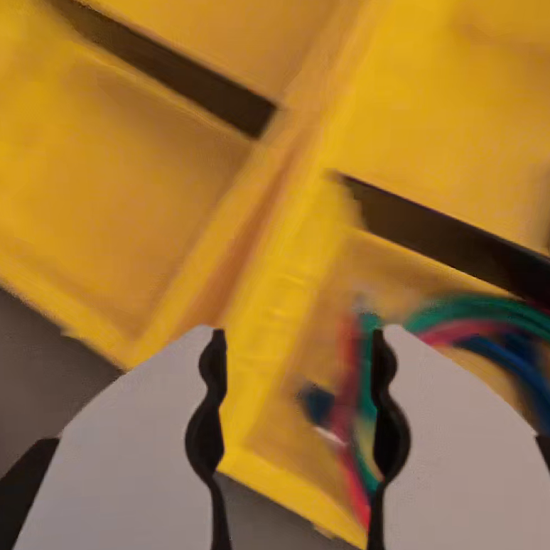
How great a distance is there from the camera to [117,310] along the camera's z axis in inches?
14.40

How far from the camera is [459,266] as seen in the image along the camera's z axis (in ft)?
0.993

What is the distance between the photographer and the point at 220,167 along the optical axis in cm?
37.3

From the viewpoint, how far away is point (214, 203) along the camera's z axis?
36.8 centimetres

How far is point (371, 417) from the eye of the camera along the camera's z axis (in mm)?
287
